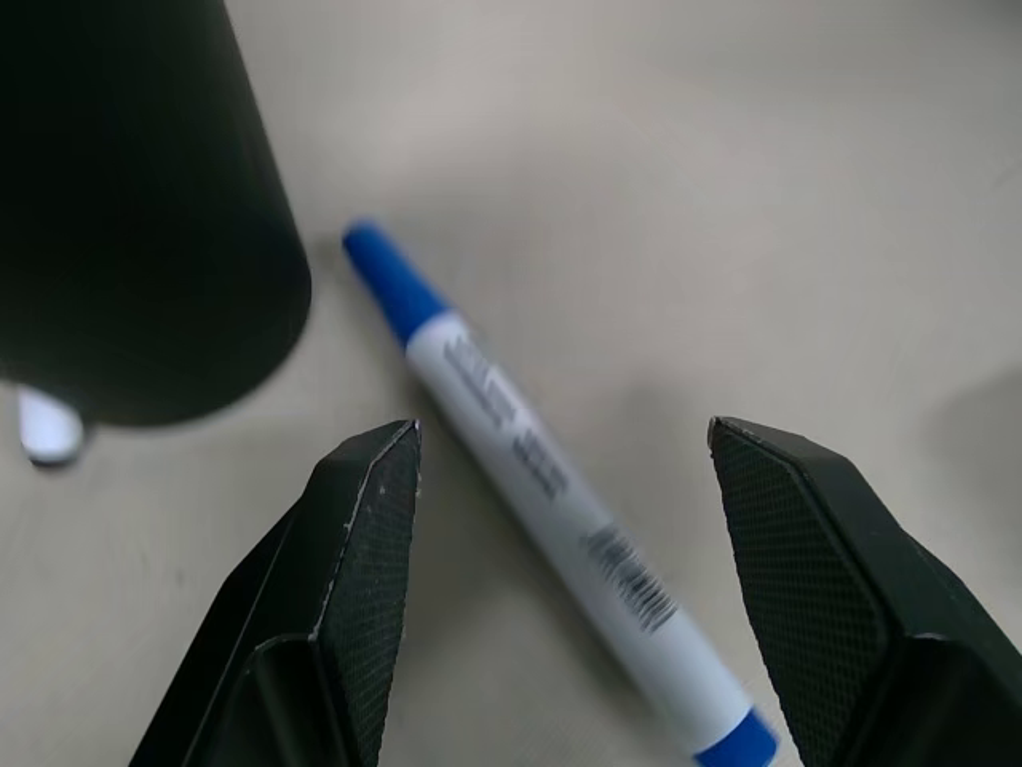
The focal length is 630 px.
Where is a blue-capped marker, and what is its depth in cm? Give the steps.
Location: (543, 480)
Edge pixels: (523, 523), (583, 479)
Span in pixels = √((583 - 523)² + (523 - 479)²) = 74 px
Physical span ≈ 1.3 cm
Distance from the camera = focal length · physical span / span in pixels = 630 · 1.3 / 74 = 11.1 cm
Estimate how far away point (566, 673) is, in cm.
10.5
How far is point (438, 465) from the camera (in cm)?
12.1
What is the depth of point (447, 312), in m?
0.124
